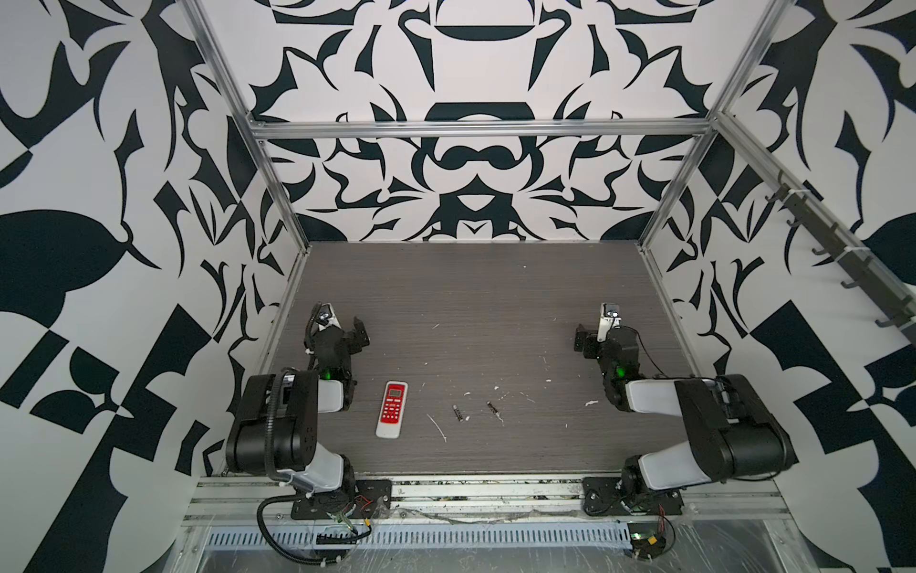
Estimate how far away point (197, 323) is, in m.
0.785
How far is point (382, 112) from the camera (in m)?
0.923
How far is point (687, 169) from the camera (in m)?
1.026
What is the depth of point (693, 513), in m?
0.736
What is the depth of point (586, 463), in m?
0.805
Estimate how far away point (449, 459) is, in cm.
81.1
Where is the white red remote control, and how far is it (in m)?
(392, 406), 0.865 m
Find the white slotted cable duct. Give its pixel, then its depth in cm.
(498, 533), 72.1 cm
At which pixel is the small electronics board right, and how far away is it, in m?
(649, 540), 0.716 m
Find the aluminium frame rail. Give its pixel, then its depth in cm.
(396, 125), 95.3 cm
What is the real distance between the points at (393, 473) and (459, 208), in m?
0.767
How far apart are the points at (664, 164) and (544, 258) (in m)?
0.444
